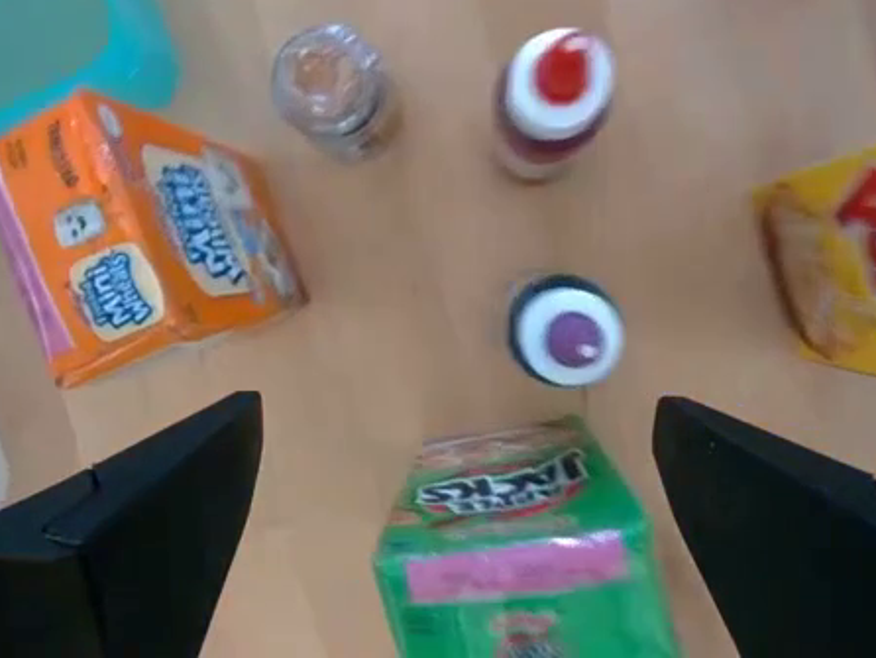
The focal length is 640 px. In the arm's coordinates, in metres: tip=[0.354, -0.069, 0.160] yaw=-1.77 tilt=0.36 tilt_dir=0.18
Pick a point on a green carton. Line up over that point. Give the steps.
Green carton: at (515, 568)
Spot straight below the gripper: (475, 347)
Offset right in the picture ≈ 0.011 m
Offset up in the picture ≈ -0.046 m
Picture right, in the arm's axes = (cos(yaw), sin(yaw)) = (cos(-1.77), sin(-1.77)) = (-0.198, -0.980)
Picture up, in the arm's axes = (-sin(yaw), cos(yaw)) = (0.980, -0.198)
Move = offset right · picture right + offset up · picture up = 0.011 · (-0.198, -0.980) + (-0.046) · (0.980, -0.198) = (-0.047, -0.002) m
Target = tip + move = (0.354, -0.069) + (-0.047, -0.002) = (0.307, -0.071) m
Length of the move = √((-0.047)² + (-0.002)²) = 0.047 m
Lined up to begin with (within 0.02 m)? 0.047 ≥ 0.02, so no
